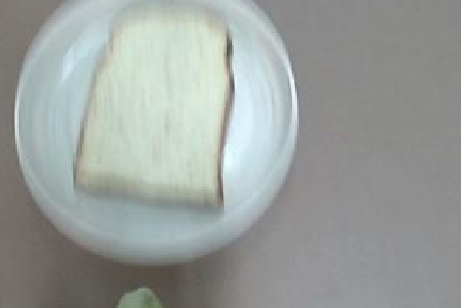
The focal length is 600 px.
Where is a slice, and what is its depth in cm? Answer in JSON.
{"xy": [161, 90], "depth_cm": 42.4}
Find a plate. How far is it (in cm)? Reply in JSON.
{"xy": [127, 229], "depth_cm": 42.0}
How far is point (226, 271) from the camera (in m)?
0.422
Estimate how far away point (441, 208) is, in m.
0.411
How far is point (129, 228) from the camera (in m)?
0.420
